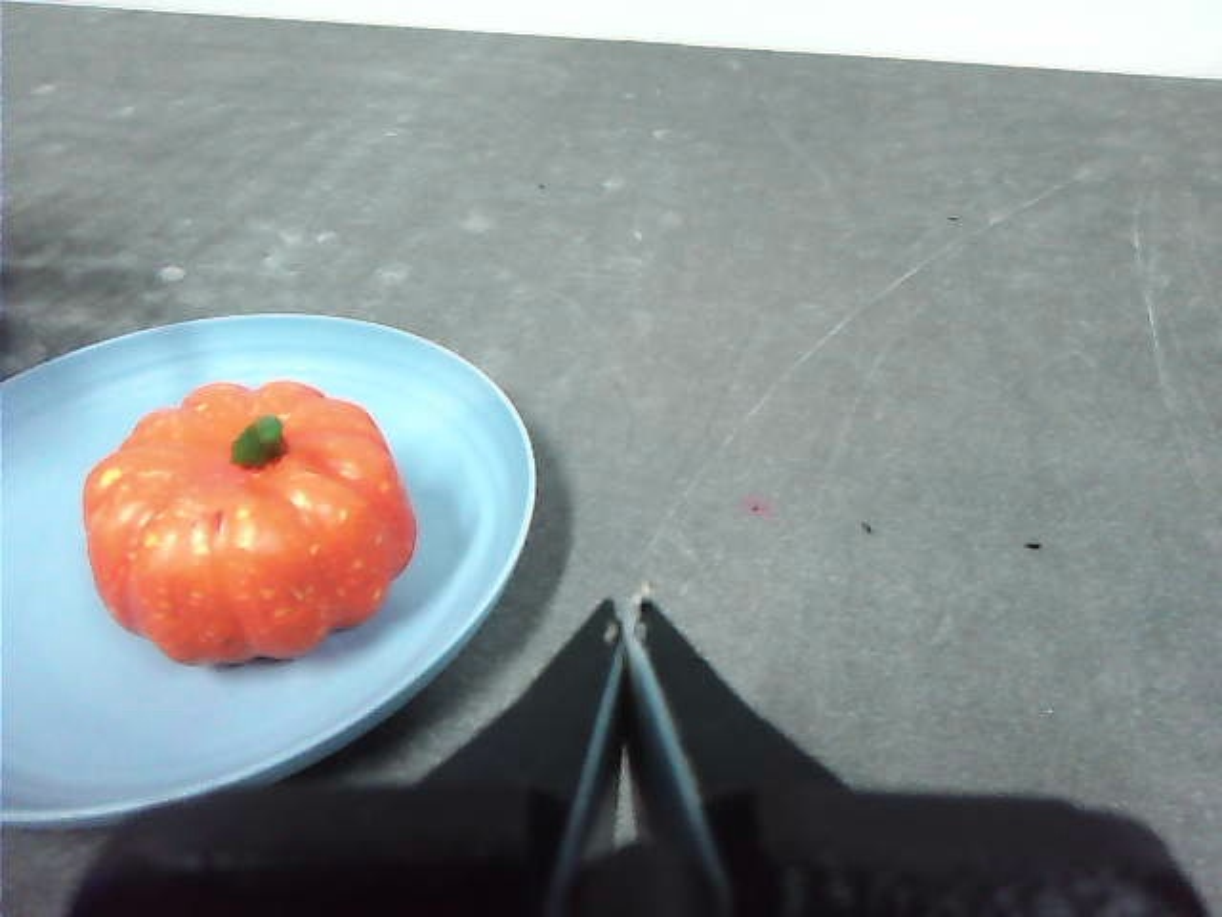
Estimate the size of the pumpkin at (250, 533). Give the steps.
Physical span ≈ 7.8 cm
Edge pixels: (184, 400), (309, 650)
Apparent span = √((309 − 184)² + (650 − 400)²) = 280 px
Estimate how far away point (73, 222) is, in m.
0.438
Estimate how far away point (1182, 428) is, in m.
0.327
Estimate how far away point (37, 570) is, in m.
0.262
